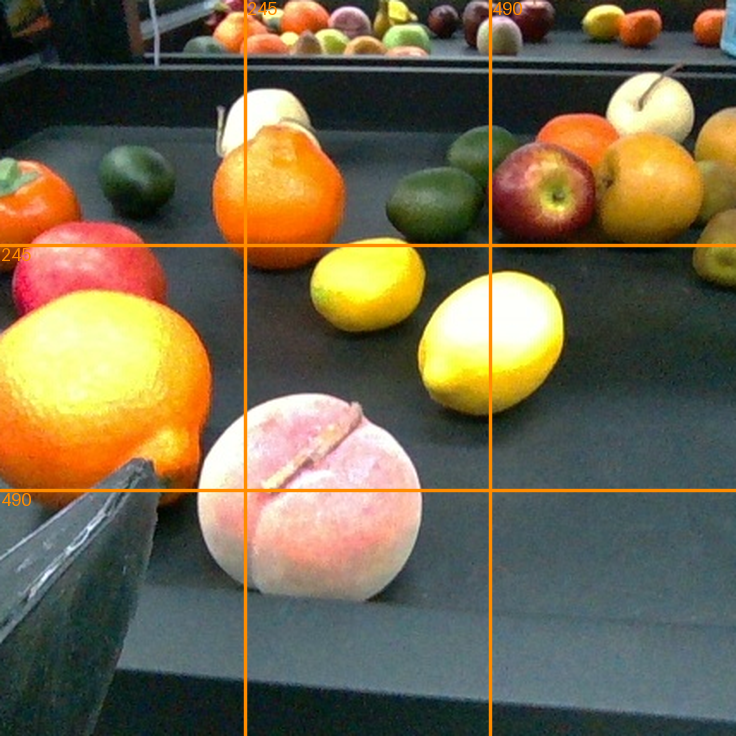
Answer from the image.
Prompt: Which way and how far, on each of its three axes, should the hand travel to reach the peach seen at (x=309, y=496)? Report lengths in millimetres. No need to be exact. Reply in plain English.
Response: That's 36 mm to the left, 95 mm down and 98 mm forward.

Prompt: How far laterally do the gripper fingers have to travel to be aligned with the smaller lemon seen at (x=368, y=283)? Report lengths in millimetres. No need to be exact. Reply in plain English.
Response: About 23 mm to the left.

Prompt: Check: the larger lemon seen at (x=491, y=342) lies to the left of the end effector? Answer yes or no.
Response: no

